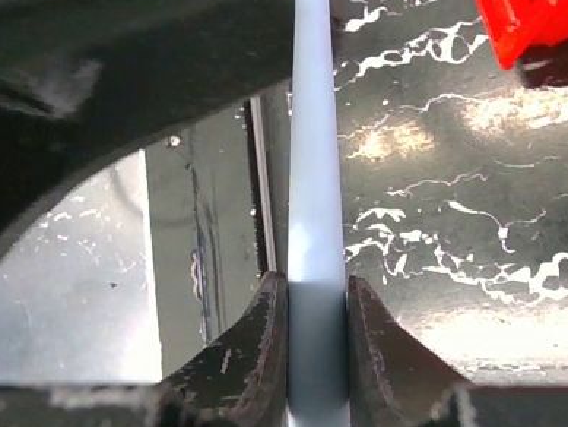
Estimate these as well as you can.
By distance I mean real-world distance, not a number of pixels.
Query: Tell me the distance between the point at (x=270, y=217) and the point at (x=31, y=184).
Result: 32.4 cm
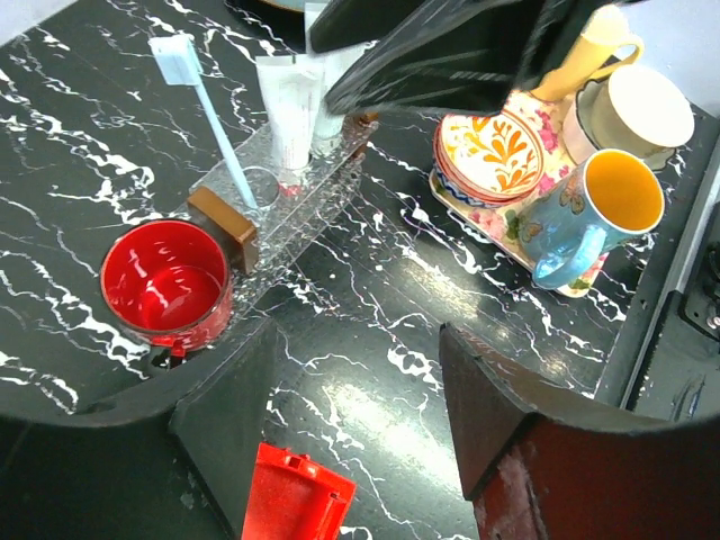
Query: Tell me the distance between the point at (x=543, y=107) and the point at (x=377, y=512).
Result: 51.4 cm
